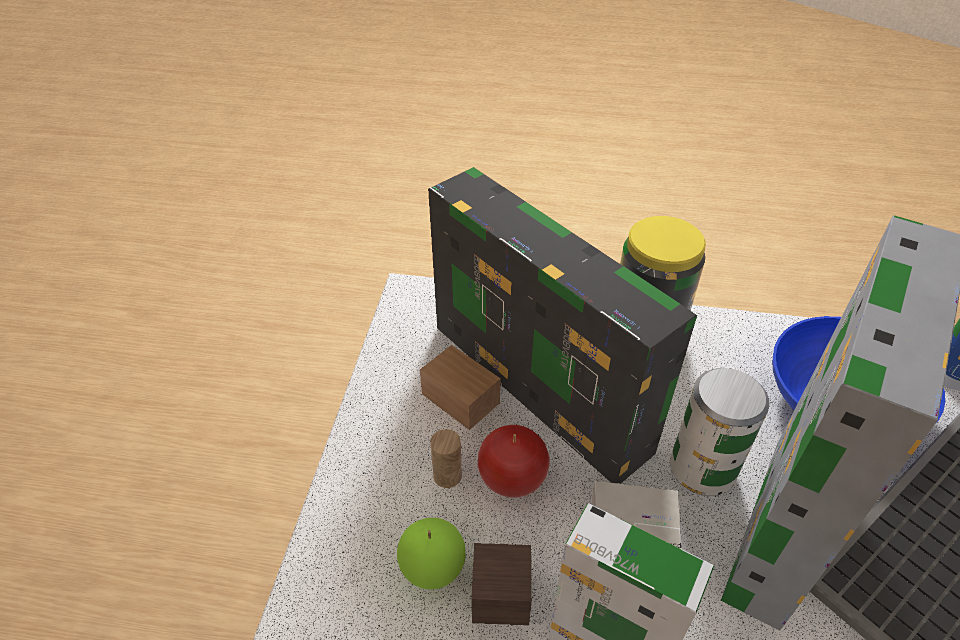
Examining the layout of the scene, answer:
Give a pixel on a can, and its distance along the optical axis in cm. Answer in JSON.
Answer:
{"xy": [718, 430], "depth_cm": 62.8}

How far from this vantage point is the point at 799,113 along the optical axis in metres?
2.611

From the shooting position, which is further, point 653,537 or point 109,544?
point 109,544

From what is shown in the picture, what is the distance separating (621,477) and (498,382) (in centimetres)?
15.7

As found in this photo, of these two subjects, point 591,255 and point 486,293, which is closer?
point 591,255

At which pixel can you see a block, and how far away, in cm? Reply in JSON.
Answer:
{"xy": [501, 584], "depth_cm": 59.0}

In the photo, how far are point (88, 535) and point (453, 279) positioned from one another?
3.693 feet

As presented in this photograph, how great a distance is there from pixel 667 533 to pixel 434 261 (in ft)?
1.196

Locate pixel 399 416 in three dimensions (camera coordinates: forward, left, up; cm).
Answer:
(77.1, 8.7, -10.4)

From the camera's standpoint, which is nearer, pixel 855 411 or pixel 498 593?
pixel 855 411

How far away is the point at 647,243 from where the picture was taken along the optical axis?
75.6 cm

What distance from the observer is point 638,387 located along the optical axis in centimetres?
60.1

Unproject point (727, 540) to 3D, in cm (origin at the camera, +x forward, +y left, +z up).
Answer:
(66.9, -23.1, -20.6)

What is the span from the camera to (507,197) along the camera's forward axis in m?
0.707

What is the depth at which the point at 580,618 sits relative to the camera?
544 millimetres

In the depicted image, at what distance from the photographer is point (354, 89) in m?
2.746

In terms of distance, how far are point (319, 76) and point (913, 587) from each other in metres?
2.697

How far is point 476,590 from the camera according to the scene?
58.6 centimetres

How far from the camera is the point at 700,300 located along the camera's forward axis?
192.2cm
